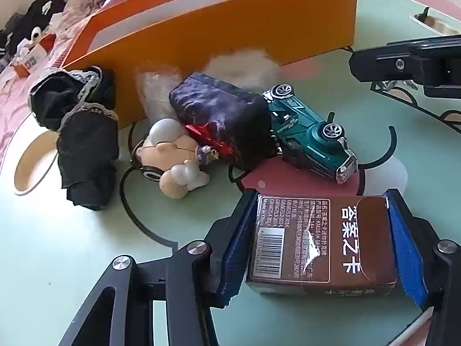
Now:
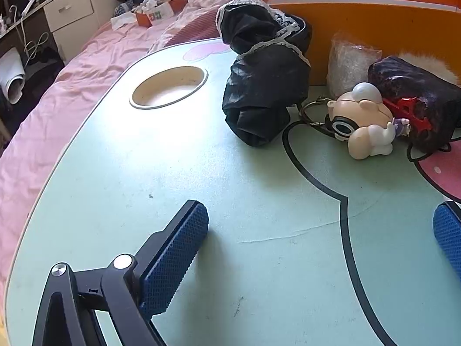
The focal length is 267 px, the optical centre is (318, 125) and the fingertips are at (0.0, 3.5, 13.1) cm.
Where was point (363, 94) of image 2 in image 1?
[158, 136]
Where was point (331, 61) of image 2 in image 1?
[141, 98]
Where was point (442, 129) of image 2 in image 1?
[243, 149]
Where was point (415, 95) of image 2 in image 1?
[207, 121]
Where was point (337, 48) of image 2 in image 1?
[142, 83]
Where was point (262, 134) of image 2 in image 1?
[95, 202]
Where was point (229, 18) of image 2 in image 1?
[37, 100]
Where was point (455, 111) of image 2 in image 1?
[256, 124]
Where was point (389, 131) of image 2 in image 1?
[189, 167]
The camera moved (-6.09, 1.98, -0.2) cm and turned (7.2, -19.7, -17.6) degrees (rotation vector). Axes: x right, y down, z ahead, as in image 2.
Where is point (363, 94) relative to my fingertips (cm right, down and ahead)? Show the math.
Same point in image 1: (158, 136)
Lens distortion: too large to triangulate
Depth by eye ~ 13.8 cm
Right of the camera = (x - centre x) * depth / focal length = (363 - 318) * 13.8 / 267 = 2.3 cm
Down from the camera = (y - centre y) * depth / focal length = (94 - 125) * 13.8 / 267 = -1.6 cm
Offset = (right, down, depth) - fingertips = (2.3, -1.6, 13.8) - (0.0, 3.5, 13.1) = (2.3, -5.1, 0.7) cm
Between the fingers? no
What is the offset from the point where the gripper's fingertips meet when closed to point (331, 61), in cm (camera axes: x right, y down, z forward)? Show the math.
Same point in image 1: (141, 98)
Lens distortion: too large to triangulate
Depth by eye ~ 18.1 cm
Right of the camera = (x - centre x) * depth / focal length = (331 - 318) * 18.1 / 267 = 0.9 cm
Down from the camera = (y - centre y) * depth / focal length = (61 - 125) * 18.1 / 267 = -4.3 cm
Offset = (right, down, depth) - fingertips = (0.9, -4.3, 18.1) - (0.0, 3.5, 13.1) = (0.9, -7.8, 5.0) cm
Between the fingers? no
